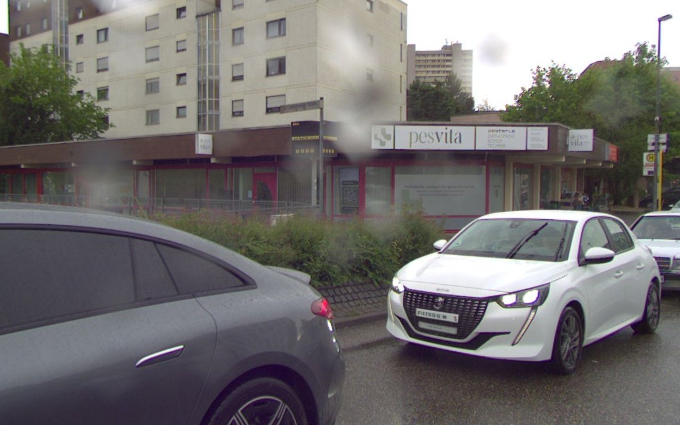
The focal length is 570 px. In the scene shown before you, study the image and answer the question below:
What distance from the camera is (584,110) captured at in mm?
45969

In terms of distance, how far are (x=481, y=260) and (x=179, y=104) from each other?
1770 inches

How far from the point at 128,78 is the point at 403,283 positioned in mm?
50303

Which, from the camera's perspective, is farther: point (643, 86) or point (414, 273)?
point (643, 86)

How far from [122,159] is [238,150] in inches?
351

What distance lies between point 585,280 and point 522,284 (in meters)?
0.85

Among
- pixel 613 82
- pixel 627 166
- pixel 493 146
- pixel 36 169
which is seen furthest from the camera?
pixel 613 82

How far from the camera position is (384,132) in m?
20.6

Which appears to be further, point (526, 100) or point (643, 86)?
point (526, 100)

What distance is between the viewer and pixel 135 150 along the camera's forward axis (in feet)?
86.5

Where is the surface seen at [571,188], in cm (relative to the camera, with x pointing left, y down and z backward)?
(-1351, -137, -3674)

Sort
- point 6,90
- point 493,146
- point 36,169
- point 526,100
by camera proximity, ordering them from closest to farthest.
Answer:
1. point 493,146
2. point 36,169
3. point 6,90
4. point 526,100

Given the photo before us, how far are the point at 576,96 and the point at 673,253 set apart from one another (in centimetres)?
3729

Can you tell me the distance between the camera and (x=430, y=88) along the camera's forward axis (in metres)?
69.2

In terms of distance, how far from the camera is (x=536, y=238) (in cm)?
754

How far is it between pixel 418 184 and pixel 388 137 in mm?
2633

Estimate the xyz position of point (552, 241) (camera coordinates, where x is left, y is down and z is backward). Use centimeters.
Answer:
(-232, 31, -684)

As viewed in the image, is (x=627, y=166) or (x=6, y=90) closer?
(x=6, y=90)

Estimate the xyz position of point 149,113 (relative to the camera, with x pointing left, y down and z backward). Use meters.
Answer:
(17.02, -8.59, -49.46)

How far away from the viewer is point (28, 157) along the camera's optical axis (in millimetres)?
31127

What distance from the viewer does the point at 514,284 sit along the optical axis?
5358mm

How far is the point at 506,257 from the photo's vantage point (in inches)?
237

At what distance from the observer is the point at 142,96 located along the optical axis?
49501mm
